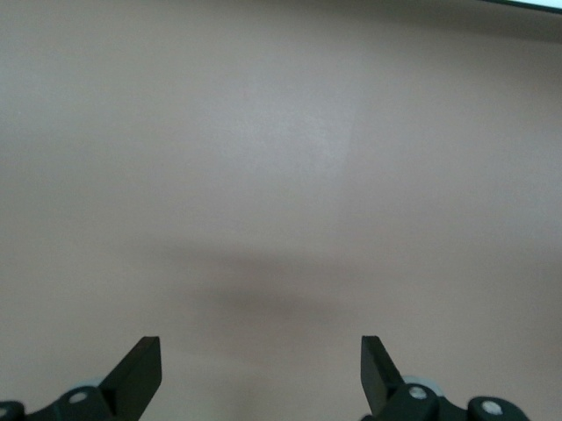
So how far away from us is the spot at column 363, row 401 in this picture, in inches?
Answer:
25.0 in
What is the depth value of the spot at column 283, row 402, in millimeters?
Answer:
639 mm
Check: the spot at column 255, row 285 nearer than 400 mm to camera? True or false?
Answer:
False
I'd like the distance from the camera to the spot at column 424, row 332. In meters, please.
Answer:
0.621 m
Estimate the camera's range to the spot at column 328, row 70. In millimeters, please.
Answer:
569 mm
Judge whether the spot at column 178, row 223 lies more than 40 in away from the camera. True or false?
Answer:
False
